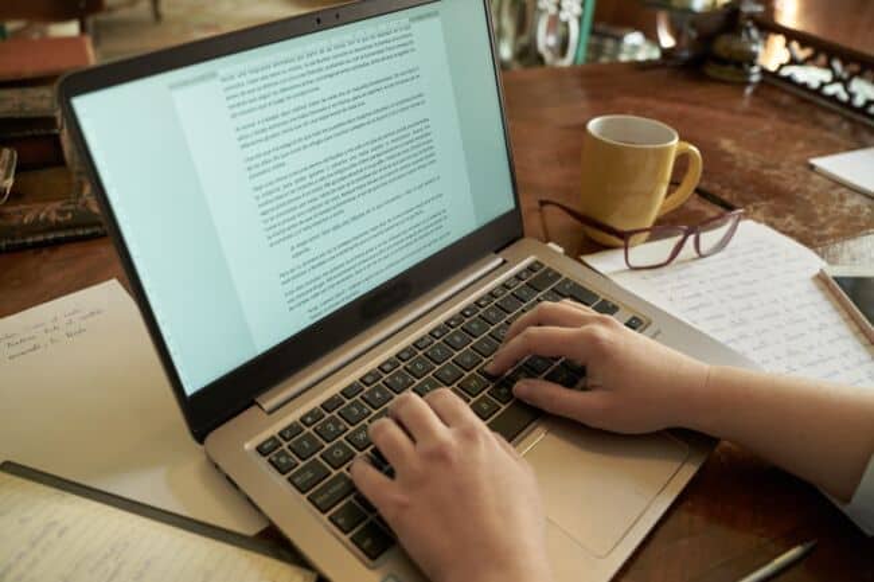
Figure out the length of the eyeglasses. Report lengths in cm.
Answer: 15.8 centimeters
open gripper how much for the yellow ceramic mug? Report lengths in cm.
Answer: 9.5 centimeters
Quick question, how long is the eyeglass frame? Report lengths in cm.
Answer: 15.6 centimeters
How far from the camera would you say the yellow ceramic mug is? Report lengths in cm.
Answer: 65.6 centimeters
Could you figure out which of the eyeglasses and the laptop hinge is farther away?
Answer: the eyeglasses
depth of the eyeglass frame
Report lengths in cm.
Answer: 65.7 centimeters
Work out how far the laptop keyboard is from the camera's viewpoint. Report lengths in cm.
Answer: 52.3 centimeters
